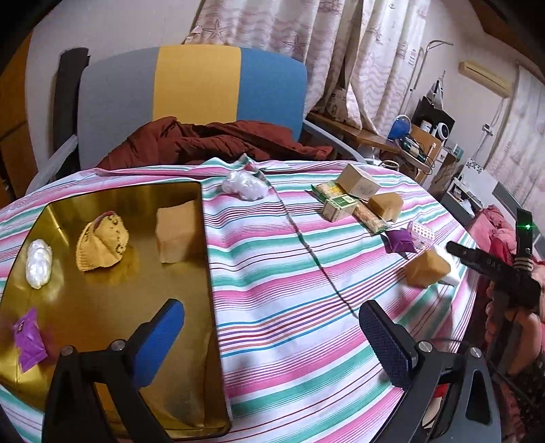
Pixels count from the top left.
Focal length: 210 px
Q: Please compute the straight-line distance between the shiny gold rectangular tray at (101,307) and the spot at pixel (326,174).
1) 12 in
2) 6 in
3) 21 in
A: 3
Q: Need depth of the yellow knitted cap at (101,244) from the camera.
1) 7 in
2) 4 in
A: 1
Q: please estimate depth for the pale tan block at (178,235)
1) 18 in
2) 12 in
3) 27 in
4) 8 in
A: 4
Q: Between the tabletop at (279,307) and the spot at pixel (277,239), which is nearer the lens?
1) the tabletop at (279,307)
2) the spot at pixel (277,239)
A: 1
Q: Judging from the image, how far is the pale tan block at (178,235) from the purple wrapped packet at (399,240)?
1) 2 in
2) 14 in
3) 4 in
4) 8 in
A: 2
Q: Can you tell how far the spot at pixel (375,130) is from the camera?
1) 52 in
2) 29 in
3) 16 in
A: 1
